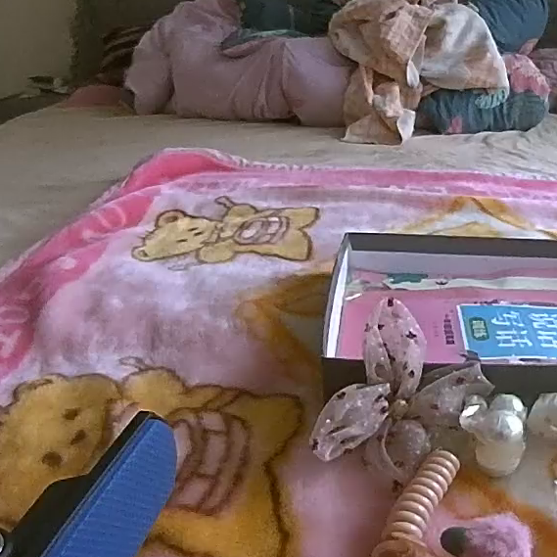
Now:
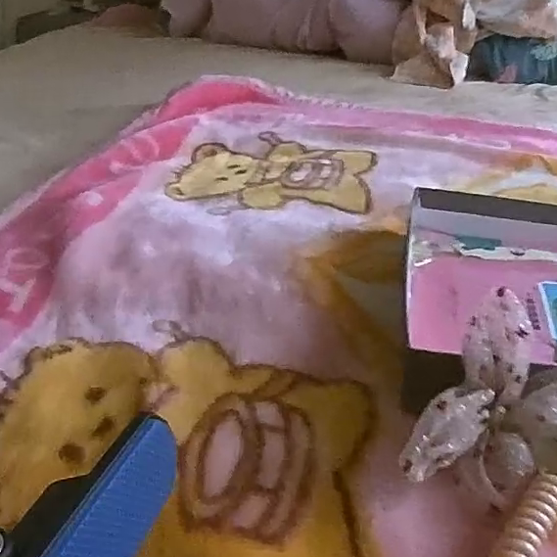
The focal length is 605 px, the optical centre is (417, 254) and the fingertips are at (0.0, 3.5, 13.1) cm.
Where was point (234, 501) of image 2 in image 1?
[180, 485]
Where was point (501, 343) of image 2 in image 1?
[396, 345]
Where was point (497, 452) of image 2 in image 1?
[398, 437]
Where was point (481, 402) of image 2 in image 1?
[378, 393]
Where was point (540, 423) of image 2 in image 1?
[436, 411]
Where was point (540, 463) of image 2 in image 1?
[436, 444]
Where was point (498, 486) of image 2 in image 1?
[398, 463]
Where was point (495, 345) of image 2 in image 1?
[389, 347]
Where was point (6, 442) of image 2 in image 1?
out of view
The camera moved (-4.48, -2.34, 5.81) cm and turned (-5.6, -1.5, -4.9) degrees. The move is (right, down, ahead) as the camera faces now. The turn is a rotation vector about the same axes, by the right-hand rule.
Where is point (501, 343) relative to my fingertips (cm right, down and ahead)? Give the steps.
In image 1: (396, 345)
Lens distortion: small
With the camera's turn undone = (396, 345) rotated by (5.6, 1.5, 4.9) degrees = (407, 284)
Parallax in x = 407 - 501 = -94 px
Pixels from centre = 407 - 417 = -10 px
Depth = (focal length * move right - pixels from centre * move ahead) / parallax = (605 * (-4.48) - (-10) * 5.81) / (-94) = (-2710.4 - (-58.1)) / (-94) = -2652.3 / (-94) = 28.2 cm
Right of the camera = (x - centre x) * depth / focal length = (501 - 417) * 28.2 / 605 = 3.9 cm
Down from the camera = (y - centre y) * depth / focal length = (343 - 254) * 28.2 / 605 = 4.1 cm
From the fingertips = (right, down, depth) - fingertips = (3.9, 4.1, 28.2) - (0.0, 3.5, 13.1) = (3.9, 0.6, 15.1) cm
Is that point where the fingertips would close? no
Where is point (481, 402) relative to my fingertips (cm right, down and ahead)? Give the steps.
In image 1: (378, 393)
Lens distortion: small
With the camera's turn undone = (378, 393) rotated by (5.6, 1.5, 4.9) degrees = (385, 329)
Parallax in x = 385 - 481 = -96 px
Pixels from centre = 385 - 417 = -32 px
Depth = (focal length * move right - pixels from centre * move ahead) / parallax = (605 * (-4.48) - (-32) * 5.81) / (-96) = (-2710.4 - (-185.92)) / (-96) = -2524.48 / (-96) = 26.3 cm
Right of the camera: about 2.8 cm
Down from the camera: about 6.6 cm
From the fingertips = (right, down, depth) - fingertips = (2.8, 6.6, 26.3) - (0.0, 3.5, 13.1) = (2.8, 3.1, 13.2) cm
Is that point where the fingertips would close? no
